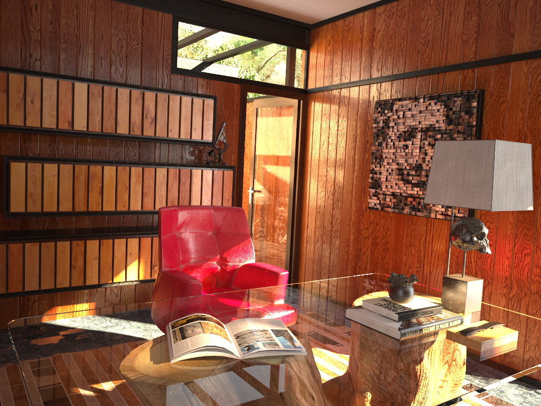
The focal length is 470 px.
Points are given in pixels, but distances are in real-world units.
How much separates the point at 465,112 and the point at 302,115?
1766mm

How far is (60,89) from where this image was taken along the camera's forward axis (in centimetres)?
303

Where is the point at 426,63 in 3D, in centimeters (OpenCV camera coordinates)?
(113, -101, 340)

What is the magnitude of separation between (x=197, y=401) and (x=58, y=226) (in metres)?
2.64

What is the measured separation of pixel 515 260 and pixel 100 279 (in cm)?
273

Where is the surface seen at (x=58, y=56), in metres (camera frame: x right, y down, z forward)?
(-1.49, -1.03, 3.29)

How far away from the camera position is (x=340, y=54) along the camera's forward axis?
4154 mm

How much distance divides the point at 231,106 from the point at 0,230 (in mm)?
2026

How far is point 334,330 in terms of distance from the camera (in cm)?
172

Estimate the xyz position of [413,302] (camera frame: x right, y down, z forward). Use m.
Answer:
(0.57, 0.40, 1.88)

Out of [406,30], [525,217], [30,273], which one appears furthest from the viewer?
[406,30]

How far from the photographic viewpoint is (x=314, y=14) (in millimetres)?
4171

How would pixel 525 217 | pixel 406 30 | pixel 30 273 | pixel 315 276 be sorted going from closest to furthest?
pixel 525 217 → pixel 30 273 → pixel 406 30 → pixel 315 276

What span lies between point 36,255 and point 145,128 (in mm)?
1120

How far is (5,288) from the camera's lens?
116 inches

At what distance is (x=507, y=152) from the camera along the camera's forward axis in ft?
6.09

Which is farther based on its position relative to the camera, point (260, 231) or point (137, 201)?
point (260, 231)

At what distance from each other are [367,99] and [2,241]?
2880mm

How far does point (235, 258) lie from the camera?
2.83m

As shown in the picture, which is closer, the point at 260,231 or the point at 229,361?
the point at 229,361

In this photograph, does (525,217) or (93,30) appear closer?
(525,217)

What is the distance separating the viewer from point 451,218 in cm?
211

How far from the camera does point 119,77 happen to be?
354 centimetres
